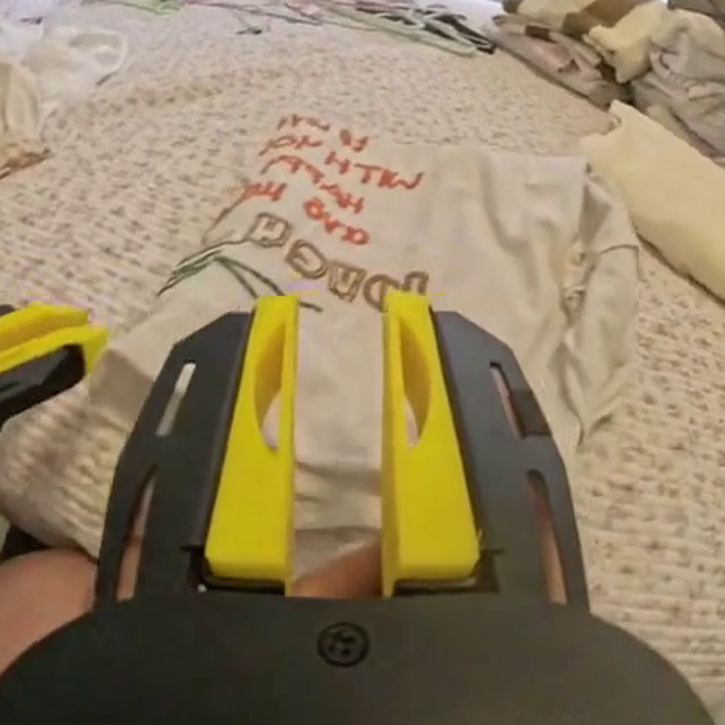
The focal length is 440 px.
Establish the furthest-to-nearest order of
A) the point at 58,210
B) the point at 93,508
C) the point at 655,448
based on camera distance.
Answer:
1. the point at 58,210
2. the point at 655,448
3. the point at 93,508

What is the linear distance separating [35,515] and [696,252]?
2.292ft

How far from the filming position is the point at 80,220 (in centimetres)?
36.6

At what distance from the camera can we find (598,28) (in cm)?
67.6

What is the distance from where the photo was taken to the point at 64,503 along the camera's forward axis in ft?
0.820

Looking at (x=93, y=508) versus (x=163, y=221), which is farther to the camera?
(x=163, y=221)

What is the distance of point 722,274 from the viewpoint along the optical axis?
410 millimetres

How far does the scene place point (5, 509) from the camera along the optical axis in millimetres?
269

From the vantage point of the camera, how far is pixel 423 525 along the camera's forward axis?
0.069 metres

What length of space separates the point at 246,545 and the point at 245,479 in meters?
0.012

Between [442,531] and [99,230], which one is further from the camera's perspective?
[99,230]

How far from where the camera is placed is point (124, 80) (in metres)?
0.574

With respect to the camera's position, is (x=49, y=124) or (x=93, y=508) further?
(x=49, y=124)

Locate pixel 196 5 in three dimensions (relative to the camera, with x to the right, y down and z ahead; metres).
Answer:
(-0.456, -0.966, 0.892)

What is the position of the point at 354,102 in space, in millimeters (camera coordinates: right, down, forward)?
(-10, -399, 600)

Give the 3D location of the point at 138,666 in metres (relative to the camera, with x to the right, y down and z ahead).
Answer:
(-0.027, 0.039, 0.044)

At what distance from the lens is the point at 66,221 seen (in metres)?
0.364

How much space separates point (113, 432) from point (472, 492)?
26.2 centimetres

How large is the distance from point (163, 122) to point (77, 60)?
0.864 ft

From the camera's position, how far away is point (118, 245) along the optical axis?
0.354 m

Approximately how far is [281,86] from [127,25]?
59.9cm

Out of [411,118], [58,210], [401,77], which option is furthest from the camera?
[401,77]

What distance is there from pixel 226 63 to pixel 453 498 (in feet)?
2.843
